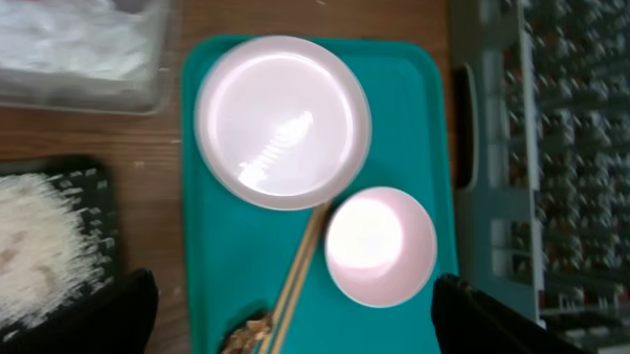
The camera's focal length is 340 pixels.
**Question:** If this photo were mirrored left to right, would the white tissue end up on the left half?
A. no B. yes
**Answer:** A

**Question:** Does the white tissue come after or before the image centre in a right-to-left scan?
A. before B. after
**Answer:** B

